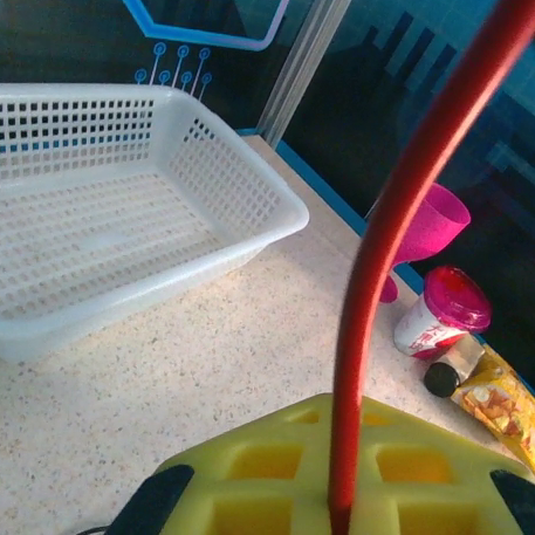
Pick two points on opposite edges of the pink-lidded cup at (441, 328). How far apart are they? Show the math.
True size ≈ 12.0 cm
Endpoints: (423, 359), (470, 279)
Size in the image = √((470 − 423)² + (359 − 279)²) = 93 px
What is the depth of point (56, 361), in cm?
38.1
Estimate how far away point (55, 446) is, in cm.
33.9
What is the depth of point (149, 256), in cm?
49.8
